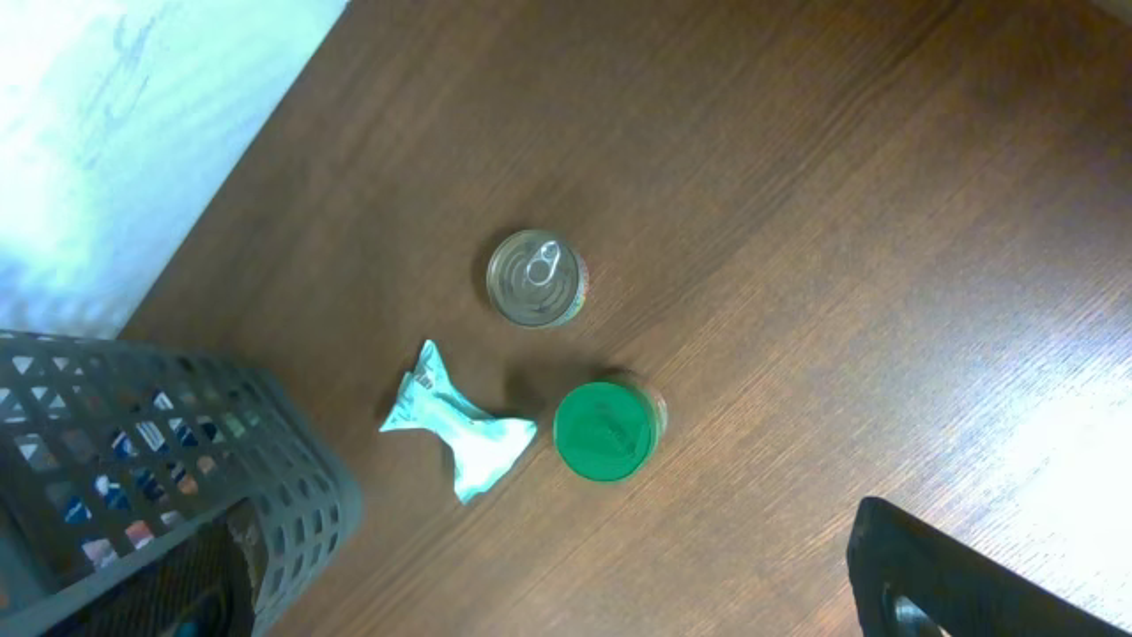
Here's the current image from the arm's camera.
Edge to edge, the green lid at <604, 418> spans 2.6 inches.
